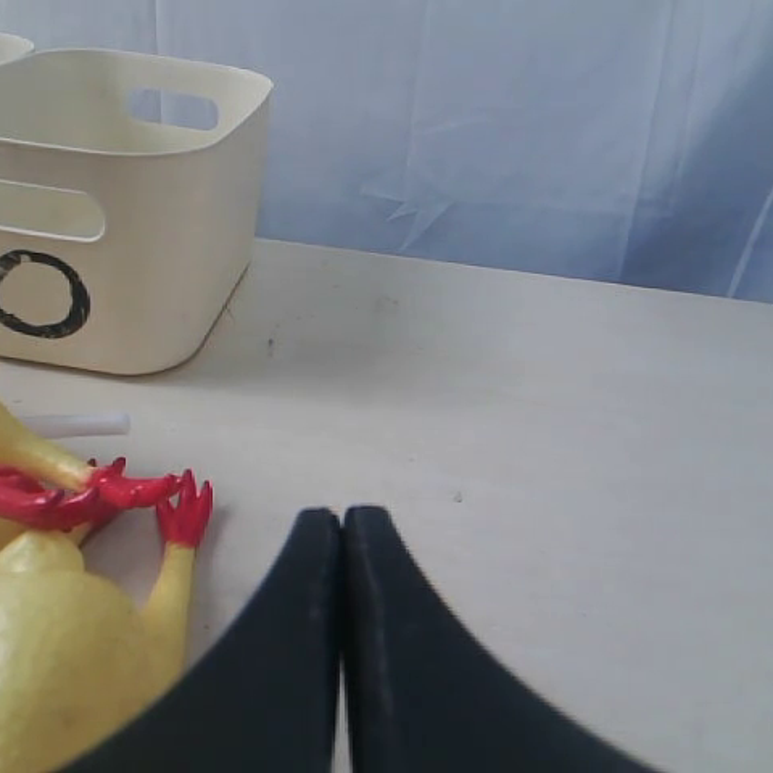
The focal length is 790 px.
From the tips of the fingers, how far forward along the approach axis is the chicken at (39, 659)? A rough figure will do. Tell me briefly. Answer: Something like 84 millimetres.
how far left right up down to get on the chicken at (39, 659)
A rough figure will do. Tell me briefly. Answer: Slide 86 millimetres to the left and 91 millimetres down.
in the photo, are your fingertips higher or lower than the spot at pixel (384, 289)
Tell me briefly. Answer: In the photo, the fingertips appear lower than the spot at pixel (384, 289).
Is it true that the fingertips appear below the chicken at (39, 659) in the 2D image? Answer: No.
